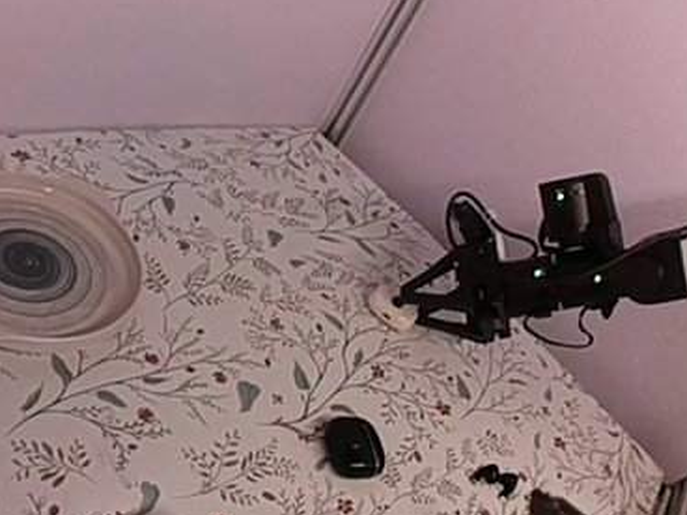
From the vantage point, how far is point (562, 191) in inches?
22.75

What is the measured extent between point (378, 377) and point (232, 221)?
22.1 centimetres

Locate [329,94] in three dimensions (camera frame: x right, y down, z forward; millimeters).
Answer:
(-19, -244, 932)

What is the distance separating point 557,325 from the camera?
33.09 inches

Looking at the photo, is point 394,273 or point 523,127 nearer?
point 394,273

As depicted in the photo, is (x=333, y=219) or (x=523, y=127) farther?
(x=523, y=127)

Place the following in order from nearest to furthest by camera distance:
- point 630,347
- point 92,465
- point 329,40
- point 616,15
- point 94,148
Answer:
1. point 92,465
2. point 94,148
3. point 616,15
4. point 630,347
5. point 329,40

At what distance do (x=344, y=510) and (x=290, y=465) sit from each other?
0.05m

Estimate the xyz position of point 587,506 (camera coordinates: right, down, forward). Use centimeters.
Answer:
(25.4, 25.4, 59.2)

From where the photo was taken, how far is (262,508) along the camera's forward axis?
1.343 ft

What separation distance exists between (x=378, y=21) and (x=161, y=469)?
70.9 cm

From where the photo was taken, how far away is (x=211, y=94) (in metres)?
0.75

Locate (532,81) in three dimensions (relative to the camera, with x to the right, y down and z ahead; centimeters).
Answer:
(25.7, -23.0, 80.5)

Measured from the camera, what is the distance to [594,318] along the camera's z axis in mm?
805

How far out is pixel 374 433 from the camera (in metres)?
0.49

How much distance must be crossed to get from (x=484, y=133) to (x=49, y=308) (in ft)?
2.07

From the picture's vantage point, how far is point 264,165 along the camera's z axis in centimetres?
78.2

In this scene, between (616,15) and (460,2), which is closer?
(616,15)

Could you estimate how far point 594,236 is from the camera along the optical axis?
57.1 cm

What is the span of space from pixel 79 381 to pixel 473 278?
36.4 cm

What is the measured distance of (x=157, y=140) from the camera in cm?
69.7

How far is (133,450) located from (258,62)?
53.1 cm

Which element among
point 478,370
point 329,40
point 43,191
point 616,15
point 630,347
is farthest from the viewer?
point 329,40
